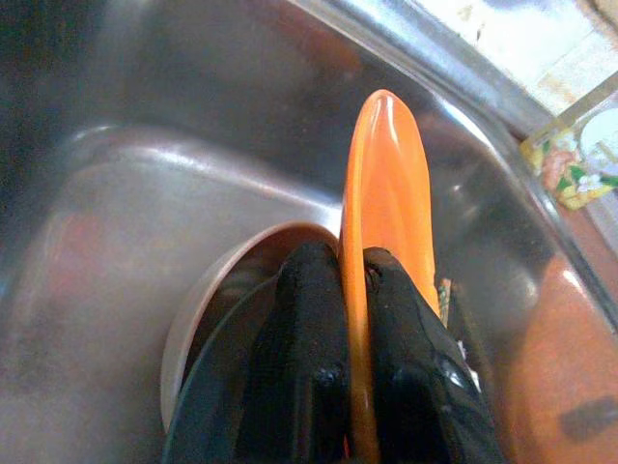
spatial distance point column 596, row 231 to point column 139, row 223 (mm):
402
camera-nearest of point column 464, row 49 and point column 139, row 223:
point column 139, row 223
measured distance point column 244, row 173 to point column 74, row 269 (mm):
144
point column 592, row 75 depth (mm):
417
